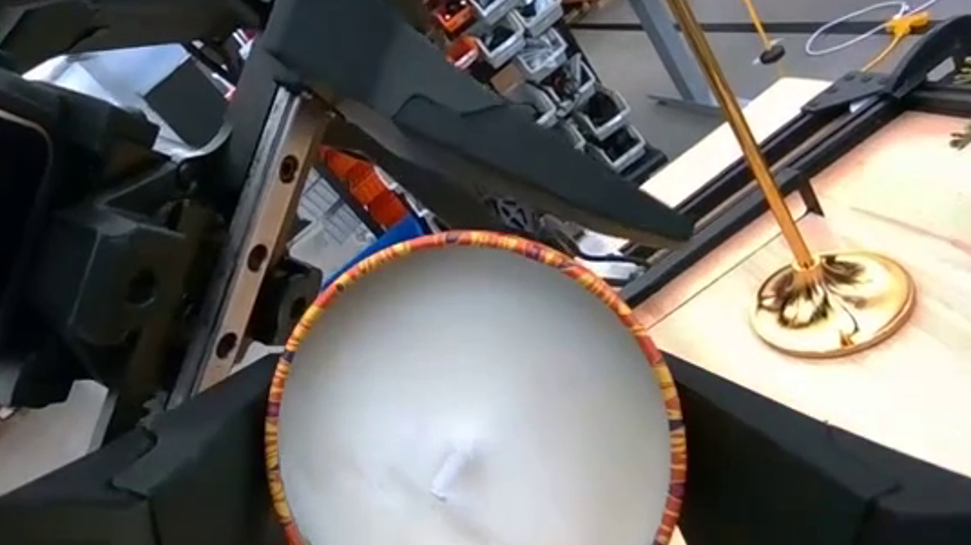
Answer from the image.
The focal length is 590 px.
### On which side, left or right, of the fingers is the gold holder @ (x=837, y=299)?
right

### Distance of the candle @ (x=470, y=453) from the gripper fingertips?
roughly 3 centimetres

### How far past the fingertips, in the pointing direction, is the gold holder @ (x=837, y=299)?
roughly 15 centimetres

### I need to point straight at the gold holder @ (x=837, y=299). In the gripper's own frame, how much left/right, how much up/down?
right by 19 centimetres, down by 5 centimetres

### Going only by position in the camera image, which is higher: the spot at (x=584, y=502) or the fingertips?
the fingertips

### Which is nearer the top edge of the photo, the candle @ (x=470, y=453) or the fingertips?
the fingertips

